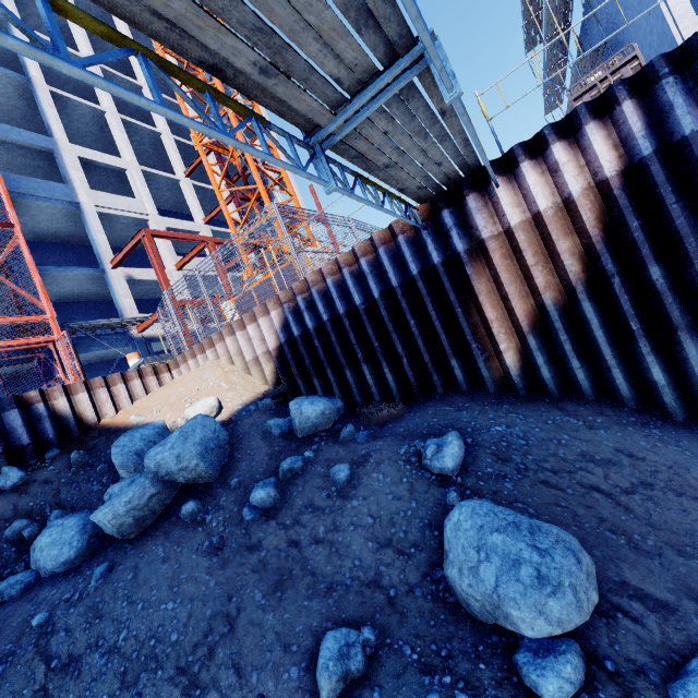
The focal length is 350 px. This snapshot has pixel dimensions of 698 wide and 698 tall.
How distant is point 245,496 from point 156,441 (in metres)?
3.32

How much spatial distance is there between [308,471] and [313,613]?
2.33m

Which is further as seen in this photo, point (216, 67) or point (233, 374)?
point (233, 374)

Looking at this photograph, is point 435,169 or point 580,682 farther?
point 435,169

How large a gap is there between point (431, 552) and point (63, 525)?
670 centimetres

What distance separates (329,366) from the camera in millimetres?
8797

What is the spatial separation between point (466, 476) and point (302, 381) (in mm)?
5307

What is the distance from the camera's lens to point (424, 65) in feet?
11.0

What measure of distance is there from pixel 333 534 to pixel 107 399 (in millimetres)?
8621

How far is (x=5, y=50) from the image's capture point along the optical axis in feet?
70.8

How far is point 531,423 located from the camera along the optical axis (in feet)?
19.4

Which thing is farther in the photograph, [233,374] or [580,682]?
[233,374]

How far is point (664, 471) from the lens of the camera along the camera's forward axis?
485 centimetres

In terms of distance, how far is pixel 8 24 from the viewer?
20328 millimetres

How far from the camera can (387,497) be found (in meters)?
5.09

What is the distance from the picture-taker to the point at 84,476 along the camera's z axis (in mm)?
8180

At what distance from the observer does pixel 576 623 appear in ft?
8.93

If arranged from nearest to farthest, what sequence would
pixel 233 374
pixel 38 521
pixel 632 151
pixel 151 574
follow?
pixel 151 574
pixel 632 151
pixel 38 521
pixel 233 374

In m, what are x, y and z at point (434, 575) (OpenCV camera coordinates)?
(0.99, 2.62, 4.04)

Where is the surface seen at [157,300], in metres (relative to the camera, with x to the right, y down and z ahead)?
(-14.26, -3.62, 26.00)

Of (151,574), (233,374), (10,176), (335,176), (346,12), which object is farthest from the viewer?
(10,176)

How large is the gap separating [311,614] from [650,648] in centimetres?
329

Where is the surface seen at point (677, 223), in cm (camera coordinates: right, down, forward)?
(498, -191, 528)
